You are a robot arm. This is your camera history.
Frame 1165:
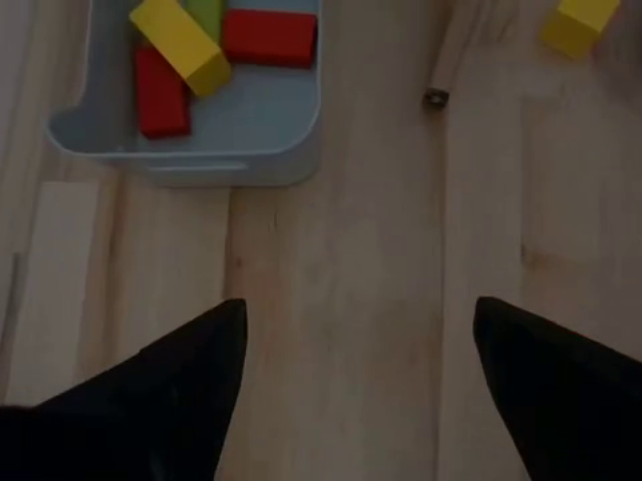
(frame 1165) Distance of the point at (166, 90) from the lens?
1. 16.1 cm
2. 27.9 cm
2
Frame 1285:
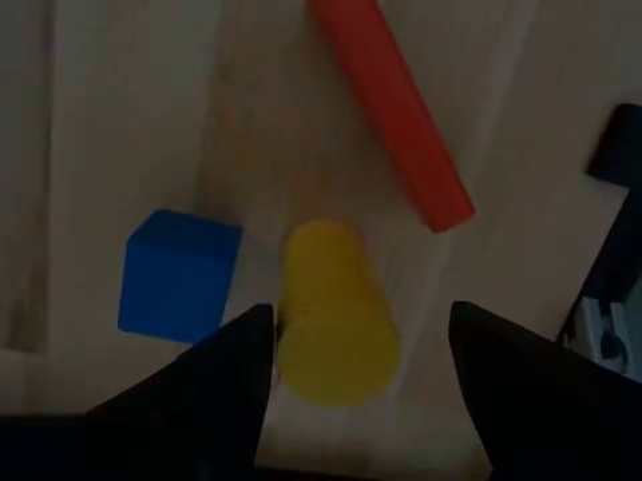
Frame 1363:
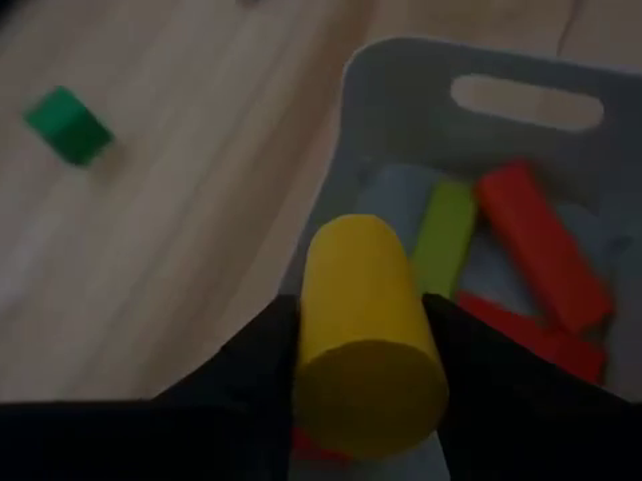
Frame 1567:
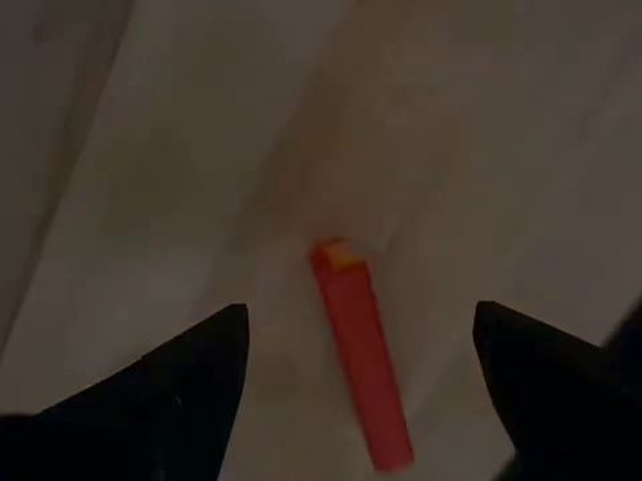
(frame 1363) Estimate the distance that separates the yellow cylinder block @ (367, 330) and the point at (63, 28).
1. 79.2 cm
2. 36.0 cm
2
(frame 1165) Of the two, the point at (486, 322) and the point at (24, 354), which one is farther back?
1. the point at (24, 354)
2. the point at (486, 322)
1
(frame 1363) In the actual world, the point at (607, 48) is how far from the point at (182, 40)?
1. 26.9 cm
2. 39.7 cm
1
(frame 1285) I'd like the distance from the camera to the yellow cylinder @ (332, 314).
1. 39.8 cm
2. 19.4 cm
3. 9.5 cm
3
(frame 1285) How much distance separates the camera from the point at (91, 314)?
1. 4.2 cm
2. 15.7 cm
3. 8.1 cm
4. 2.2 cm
2
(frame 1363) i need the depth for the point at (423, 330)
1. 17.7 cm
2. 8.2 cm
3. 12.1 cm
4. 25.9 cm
2
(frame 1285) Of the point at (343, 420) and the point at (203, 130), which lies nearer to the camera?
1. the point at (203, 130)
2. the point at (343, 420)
1
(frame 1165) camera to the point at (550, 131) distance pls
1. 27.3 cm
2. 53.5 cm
1
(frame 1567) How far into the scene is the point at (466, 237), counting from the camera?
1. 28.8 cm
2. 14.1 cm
2
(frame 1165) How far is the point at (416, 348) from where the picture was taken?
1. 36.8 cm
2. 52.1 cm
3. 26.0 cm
3
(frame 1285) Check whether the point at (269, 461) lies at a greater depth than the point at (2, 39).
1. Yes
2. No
1
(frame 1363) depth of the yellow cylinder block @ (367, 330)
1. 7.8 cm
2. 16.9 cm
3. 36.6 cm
1
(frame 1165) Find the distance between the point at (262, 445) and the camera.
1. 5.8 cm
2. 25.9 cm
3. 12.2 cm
2
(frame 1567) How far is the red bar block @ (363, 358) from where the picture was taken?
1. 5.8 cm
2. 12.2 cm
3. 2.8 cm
2
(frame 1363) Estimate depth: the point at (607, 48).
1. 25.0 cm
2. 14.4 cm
1
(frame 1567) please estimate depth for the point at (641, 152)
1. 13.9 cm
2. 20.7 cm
1
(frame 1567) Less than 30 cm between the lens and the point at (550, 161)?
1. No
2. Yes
2
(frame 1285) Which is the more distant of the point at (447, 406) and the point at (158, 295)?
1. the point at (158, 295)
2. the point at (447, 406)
2
